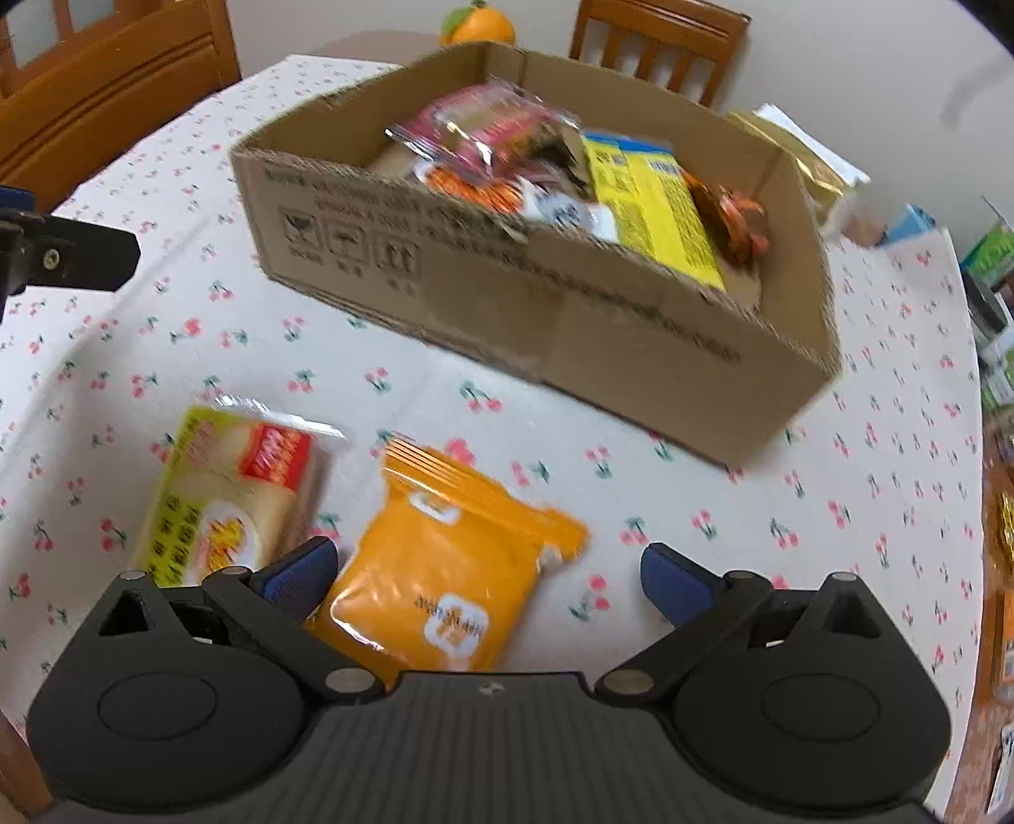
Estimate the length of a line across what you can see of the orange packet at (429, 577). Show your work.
True size ≈ 5.3 cm
Endpoints: (359, 543), (517, 620)
Size in pixels = √((517 - 359)² + (620 - 543)²) = 176 px
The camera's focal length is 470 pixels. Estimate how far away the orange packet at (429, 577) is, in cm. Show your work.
Distance from the camera = focal length × true size / size in pixels = 470 × 5.3 / 176 = 14.2 cm
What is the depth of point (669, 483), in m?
0.190
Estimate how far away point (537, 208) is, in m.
0.209
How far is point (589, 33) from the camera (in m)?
0.806
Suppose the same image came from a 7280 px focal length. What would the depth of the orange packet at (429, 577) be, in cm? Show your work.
Distance from the camera = focal length × true size / size in pixels = 7280 × 5.3 / 176 = 219.2 cm
